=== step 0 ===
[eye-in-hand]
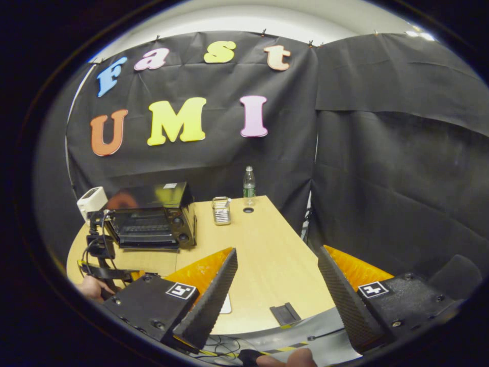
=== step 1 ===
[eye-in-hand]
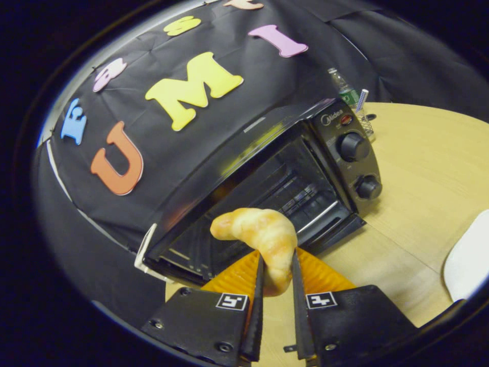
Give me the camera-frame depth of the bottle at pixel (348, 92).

38.8 centimetres.

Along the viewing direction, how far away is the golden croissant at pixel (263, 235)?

12.4 centimetres.

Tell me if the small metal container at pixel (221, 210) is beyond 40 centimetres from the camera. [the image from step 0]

Yep.

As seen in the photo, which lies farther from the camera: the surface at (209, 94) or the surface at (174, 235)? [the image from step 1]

The surface at (209, 94).

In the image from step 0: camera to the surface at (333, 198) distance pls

92.7 centimetres.

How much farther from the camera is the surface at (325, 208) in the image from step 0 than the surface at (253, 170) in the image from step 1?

85.4 centimetres.

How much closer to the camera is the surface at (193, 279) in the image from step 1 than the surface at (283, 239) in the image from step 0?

38.7 centimetres.

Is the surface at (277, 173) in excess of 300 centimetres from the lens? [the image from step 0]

Nope.

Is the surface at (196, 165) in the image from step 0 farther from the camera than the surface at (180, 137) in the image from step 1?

Yep.

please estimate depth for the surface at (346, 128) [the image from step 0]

76.7 centimetres.

